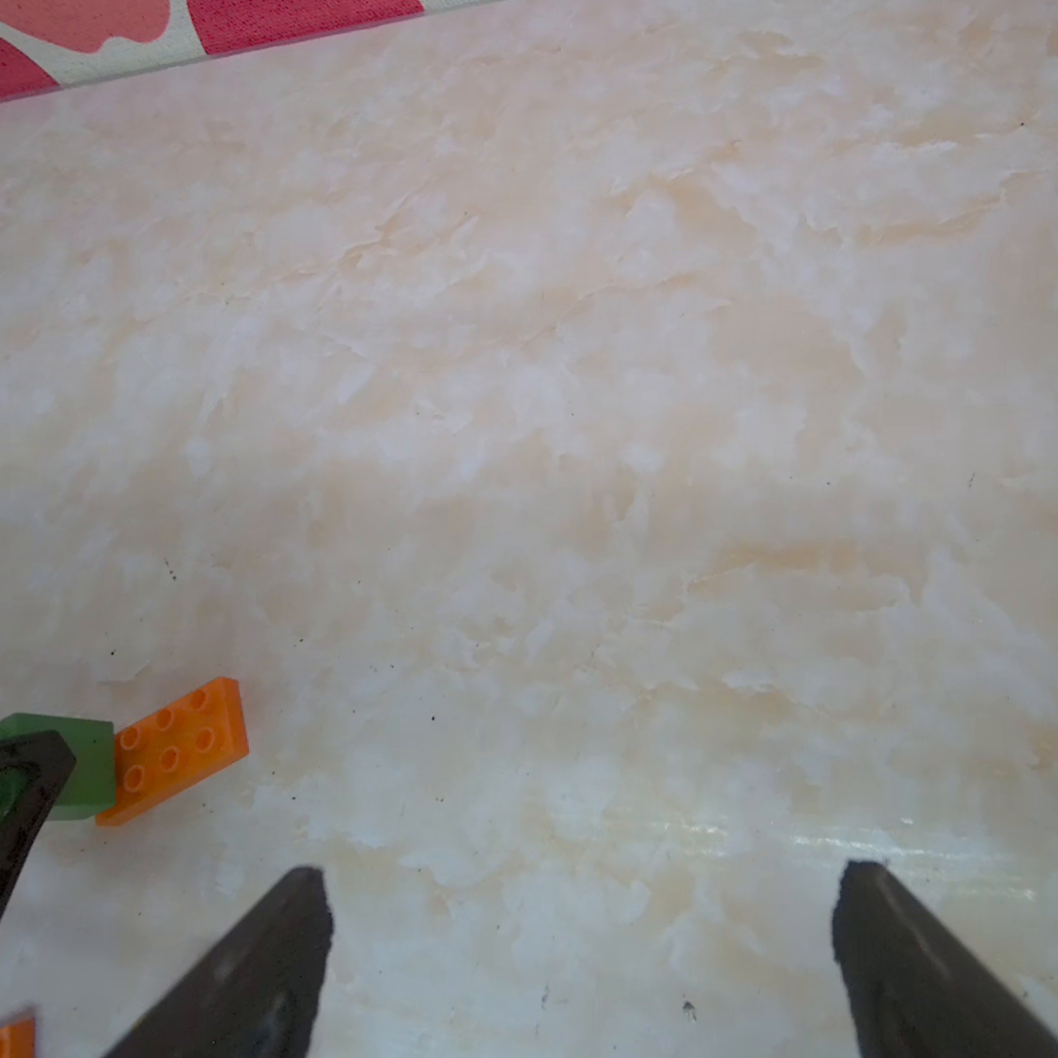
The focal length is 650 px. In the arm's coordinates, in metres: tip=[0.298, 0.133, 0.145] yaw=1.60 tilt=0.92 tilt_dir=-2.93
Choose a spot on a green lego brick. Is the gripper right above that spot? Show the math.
Green lego brick: at (88, 794)
Going straight down, the gripper lands at: (674, 879)
Gap right in the image ≈ -0.215 m
Gap up in the image ≈ 0.024 m
Image right, in the arm's axes = (cos(yaw), sin(yaw)) = (cos(1.60), sin(1.60)) = (-0.029, 1.000)
Image up, in the arm's axes = (-sin(yaw), cos(yaw)) = (-1.000, -0.029)
Move = gap right × image right + gap up × image up = -0.215 × (-0.029, 1.000) + 0.024 × (-1.000, -0.029) = (-0.018, -0.216) m
New position = tip + move = (0.298, 0.133) + (-0.018, -0.216) = (0.280, -0.083) m
Length of the move = √((-0.018)² + (-0.216)²) = 0.217 m
Lined up (within 0.02 m)? 0.217 ≥ 0.02, so no
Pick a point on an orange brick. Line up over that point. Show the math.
Orange brick: at (185, 742)
Going straight down, the gripper lands at: (674, 879)
Gap right in the image ≈ -0.193 m
Gap up in the image ≈ 0.045 m
Image right, in the arm's axes = (cos(yaw), sin(yaw)) = (cos(1.60), sin(1.60)) = (-0.029, 1.000)
Image up, in the arm's axes = (-sin(yaw), cos(yaw)) = (-1.000, -0.029)
Move = gap right × image right + gap up × image up = -0.193 × (-0.029, 1.000) + 0.045 × (-1.000, -0.029) = (-0.039, -0.194) m
New position = tip + move = (0.298, 0.133) + (-0.039, -0.194) = (0.259, -0.061) m
Length of the move = √((-0.039)² + (-0.194)²) = 0.198 m
Lined up already (within 0.02 m)? 0.198 ≥ 0.02, so no
